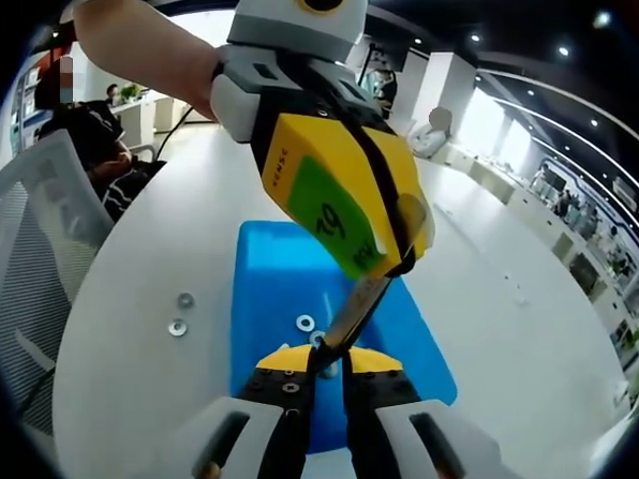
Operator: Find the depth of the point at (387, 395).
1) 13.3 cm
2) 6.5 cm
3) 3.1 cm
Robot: 2) 6.5 cm
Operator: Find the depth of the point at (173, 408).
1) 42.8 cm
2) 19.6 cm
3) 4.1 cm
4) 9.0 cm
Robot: 4) 9.0 cm
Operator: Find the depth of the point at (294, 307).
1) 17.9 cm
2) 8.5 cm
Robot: 1) 17.9 cm
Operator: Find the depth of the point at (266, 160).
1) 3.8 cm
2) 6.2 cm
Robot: 2) 6.2 cm
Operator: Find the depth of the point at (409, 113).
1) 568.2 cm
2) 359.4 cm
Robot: 2) 359.4 cm
